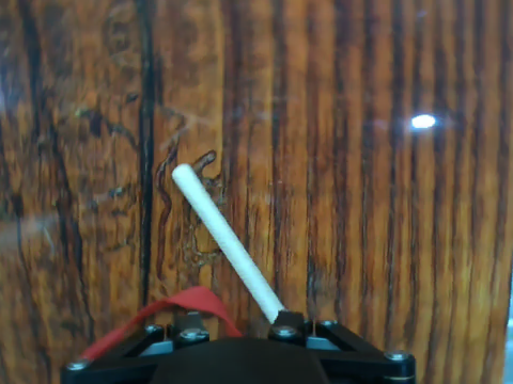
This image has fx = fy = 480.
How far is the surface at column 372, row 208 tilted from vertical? Approx. 90°.
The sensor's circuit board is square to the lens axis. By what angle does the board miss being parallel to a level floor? Approx. 12°.
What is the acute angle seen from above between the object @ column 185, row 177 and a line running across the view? Approx. 58°.
